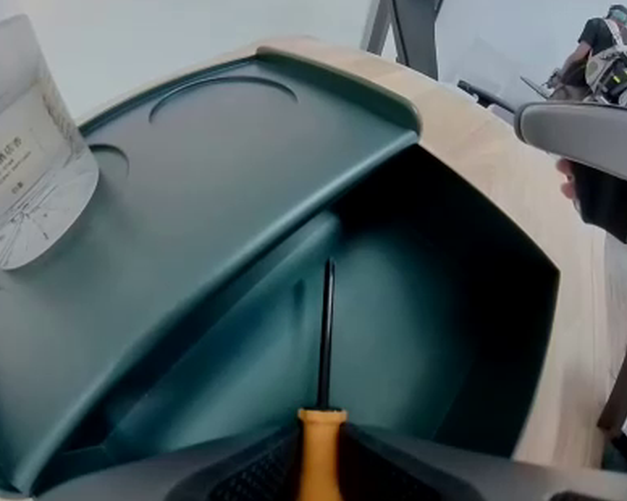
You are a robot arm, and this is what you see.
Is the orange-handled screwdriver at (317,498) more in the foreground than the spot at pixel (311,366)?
yes
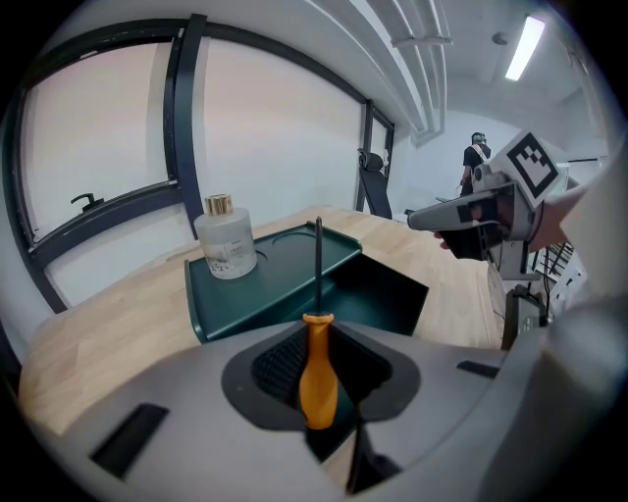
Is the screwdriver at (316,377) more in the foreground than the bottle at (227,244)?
yes
